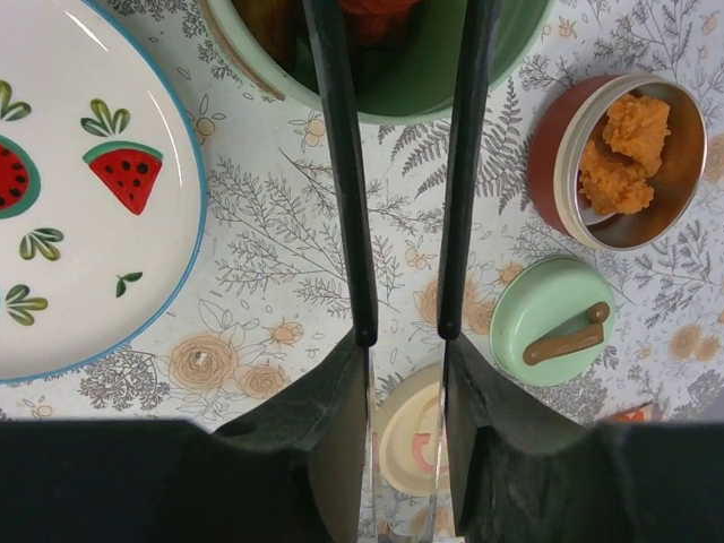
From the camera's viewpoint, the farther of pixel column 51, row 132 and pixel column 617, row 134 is pixel column 617, row 134.
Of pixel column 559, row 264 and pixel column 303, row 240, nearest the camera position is pixel column 303, row 240.
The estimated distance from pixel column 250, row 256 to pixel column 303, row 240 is three centimetres.
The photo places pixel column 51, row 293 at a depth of twenty-eight centimetres.
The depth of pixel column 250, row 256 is thirty-one centimetres.
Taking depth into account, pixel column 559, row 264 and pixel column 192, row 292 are twenty-six centimetres apart.
